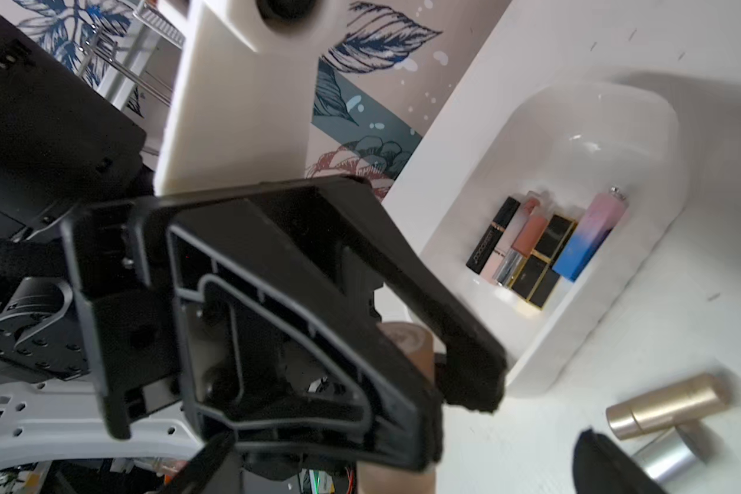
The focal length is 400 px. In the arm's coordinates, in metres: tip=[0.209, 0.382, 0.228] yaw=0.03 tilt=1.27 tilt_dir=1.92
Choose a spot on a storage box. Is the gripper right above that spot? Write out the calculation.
Storage box: pixel (610, 122)
Where the gripper would land: (408, 454)
Gap right in the picture ≈ 0.046 m
Gap up in the picture ≈ 0.251 m
Picture right, in the arm's axes = (cos(yaw), sin(yaw)) = (cos(0.03), sin(0.03)) = (1.000, 0.030)
Picture up, in the arm's axes = (-sin(yaw), cos(yaw)) = (-0.030, 1.000)
Move = gap right * picture right + gap up * picture up = 0.046 * (1.000, 0.030) + 0.251 * (-0.030, 1.000) = (0.038, 0.252) m
New position = tip + move = (0.209, 0.382) + (0.038, 0.252) = (0.247, 0.634) m
Length of the move = sqrt(0.038^2 + 0.252^2) = 0.255 m
Lined up (within 0.02 m)? 0.255 >= 0.02, so no
